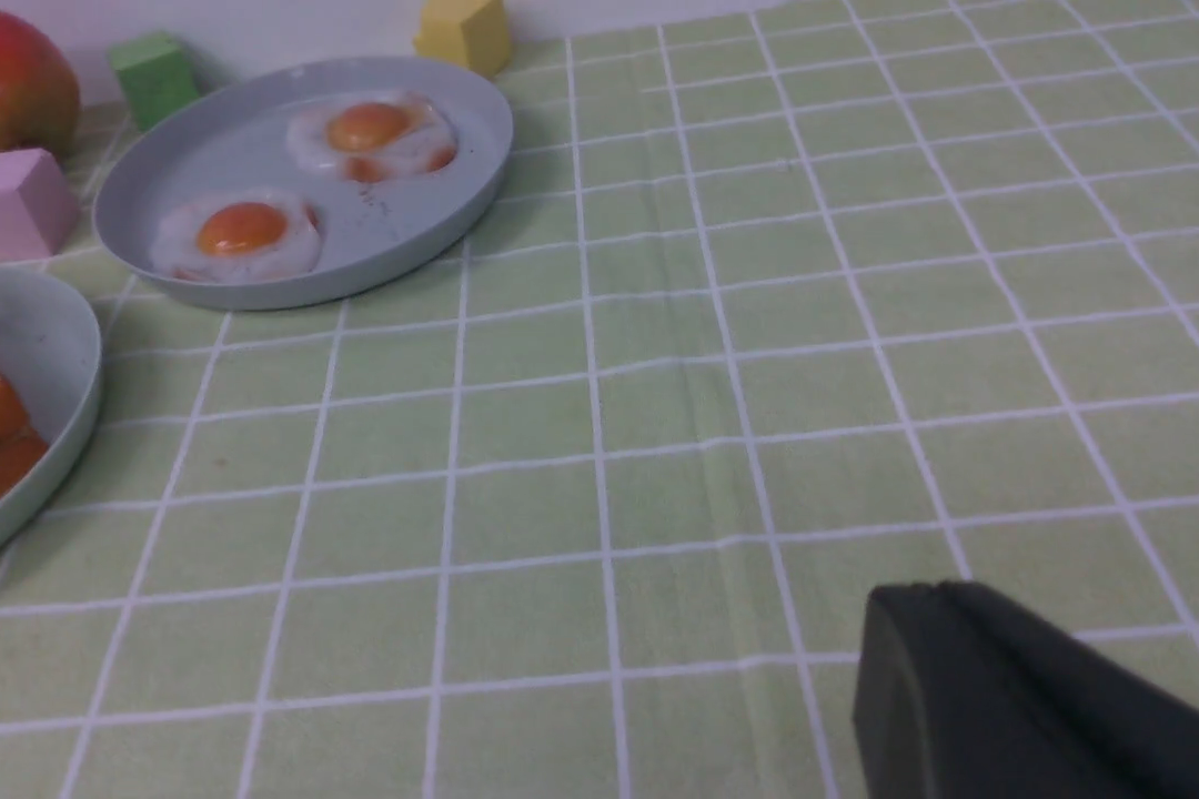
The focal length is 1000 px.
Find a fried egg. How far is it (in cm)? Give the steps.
Location: (370, 137)
Endpoints: (289, 152), (447, 123)
Span in pixels = sqrt((447 - 289)^2 + (152 - 123)^2) = 161 px
Physical span: about 7.6 cm
Distance = focal length * physical span / span in pixels = 1000 * 7.6 / 161 = 47.2 cm
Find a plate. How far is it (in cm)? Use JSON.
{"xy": [212, 151], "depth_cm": 49.3}
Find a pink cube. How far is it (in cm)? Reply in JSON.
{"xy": [14, 201], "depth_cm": 43.7}
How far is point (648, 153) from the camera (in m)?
0.440
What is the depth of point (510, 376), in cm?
35.0
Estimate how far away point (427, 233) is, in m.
0.390
